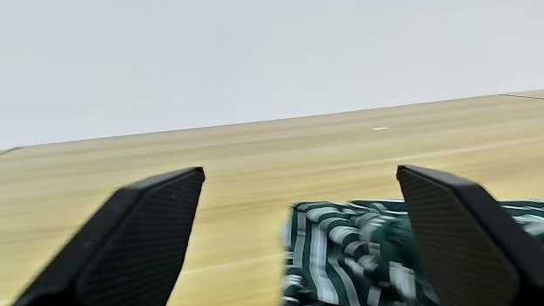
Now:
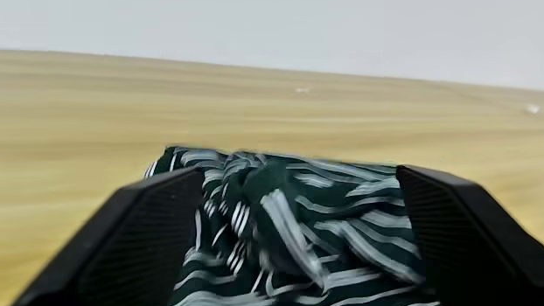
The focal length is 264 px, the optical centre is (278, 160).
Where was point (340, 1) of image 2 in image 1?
[401, 41]
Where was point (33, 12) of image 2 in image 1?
[152, 109]
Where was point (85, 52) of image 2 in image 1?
[189, 133]
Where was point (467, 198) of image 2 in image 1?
on the gripper
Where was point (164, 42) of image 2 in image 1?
[248, 112]
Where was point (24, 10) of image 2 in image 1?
[145, 108]
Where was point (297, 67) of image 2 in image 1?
[367, 109]
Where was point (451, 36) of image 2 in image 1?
[533, 45]
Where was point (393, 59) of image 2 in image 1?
[470, 81]
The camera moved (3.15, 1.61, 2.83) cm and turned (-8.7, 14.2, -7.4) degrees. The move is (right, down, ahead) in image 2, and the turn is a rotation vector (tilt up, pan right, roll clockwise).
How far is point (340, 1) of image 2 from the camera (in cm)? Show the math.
In image 1: (401, 41)
Lens distortion: small
Without the rotation = (401, 41) rotated by (8.7, -14.2, 7.4) degrees = (351, 15)
Disparity in y = 15 - 1 = 14 px
Pixels from centre = 15 - 160 = -145 px
Depth = (focal length * move down - pixels from centre * move ahead) / disparity = (264 * 1.61 - (-145) * 2.83) / 14 = (425.04 - (-410.35)) / 14 = 835.39 / 14 = 59.7 cm
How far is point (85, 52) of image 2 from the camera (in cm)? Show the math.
In image 1: (189, 133)
Lens distortion: small
Without the rotation = (189, 133) rotated by (8.7, -14.2, 7.4) degrees = (111, 67)
Disparity in x = 111 - 85 = 26 px
Pixels from centre = 111 - 278 = -167 px
Depth = (focal length * move right - pixels from centre * move ahead) / disparity = (264 * 3.15 - (-167) * 2.83) / 26 = (831.6 - (-472.61)) / 26 = 1304.21 / 26 = 50.2 cm
